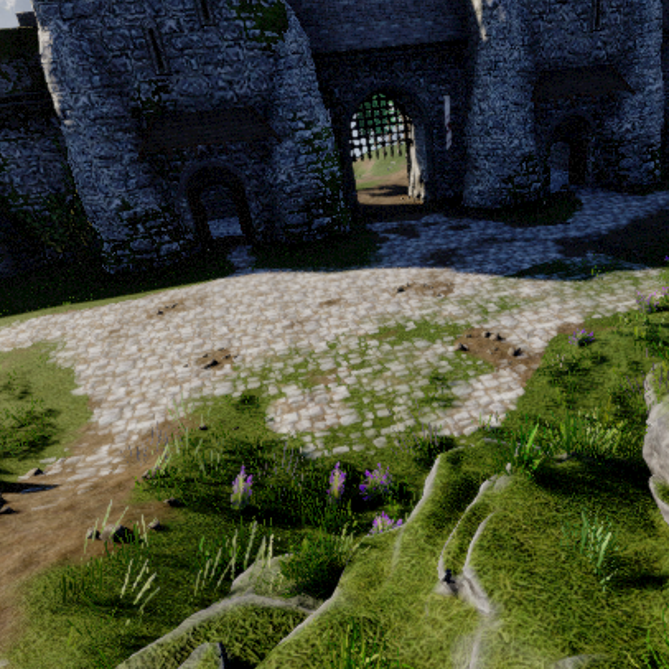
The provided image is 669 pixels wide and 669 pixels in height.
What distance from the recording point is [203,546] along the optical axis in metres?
8.31

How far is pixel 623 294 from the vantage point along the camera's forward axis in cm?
1566

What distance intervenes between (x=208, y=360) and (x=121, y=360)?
2900mm

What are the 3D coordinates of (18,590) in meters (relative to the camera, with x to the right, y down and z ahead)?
(-3.84, 3.20, 7.09)

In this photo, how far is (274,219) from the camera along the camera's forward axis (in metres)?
28.0

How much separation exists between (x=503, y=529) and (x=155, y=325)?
16.1m

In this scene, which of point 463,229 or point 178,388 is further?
point 463,229

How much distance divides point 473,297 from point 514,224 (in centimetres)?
1009

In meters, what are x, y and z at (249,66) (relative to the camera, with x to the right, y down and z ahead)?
(-3.62, -12.07, 25.13)

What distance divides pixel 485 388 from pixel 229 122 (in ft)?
62.1

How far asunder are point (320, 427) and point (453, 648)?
25.3 feet

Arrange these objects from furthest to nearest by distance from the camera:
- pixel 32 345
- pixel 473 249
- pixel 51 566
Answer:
1. pixel 473 249
2. pixel 32 345
3. pixel 51 566

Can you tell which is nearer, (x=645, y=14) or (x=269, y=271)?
(x=269, y=271)

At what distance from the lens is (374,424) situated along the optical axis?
11.8m

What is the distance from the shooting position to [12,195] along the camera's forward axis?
93.4 feet

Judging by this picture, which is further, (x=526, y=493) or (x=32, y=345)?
(x=32, y=345)

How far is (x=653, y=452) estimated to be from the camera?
597cm

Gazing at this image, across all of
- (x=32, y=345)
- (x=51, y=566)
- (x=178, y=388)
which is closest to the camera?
(x=51, y=566)

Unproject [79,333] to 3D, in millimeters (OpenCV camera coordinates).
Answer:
(-8537, 20, 19602)

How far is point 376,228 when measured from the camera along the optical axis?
2841cm

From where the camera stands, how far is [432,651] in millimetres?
4573

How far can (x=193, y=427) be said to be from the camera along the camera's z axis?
12987 mm

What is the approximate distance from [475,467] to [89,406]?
11132 mm
